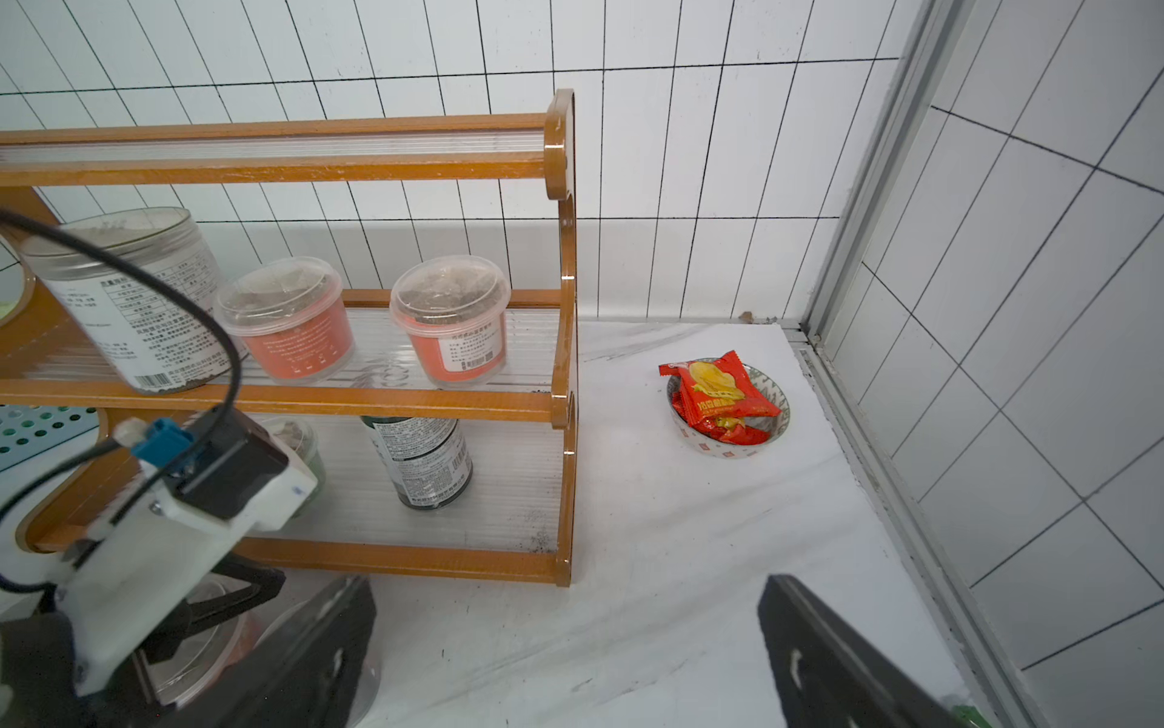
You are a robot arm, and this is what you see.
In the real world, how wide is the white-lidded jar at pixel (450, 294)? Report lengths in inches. 2.8in.
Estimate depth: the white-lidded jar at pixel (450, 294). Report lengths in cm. 26.7cm.
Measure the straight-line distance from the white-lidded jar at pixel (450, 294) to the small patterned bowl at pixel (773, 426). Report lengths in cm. 32.4cm.
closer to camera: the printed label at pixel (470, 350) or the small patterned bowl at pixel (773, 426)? The printed label.
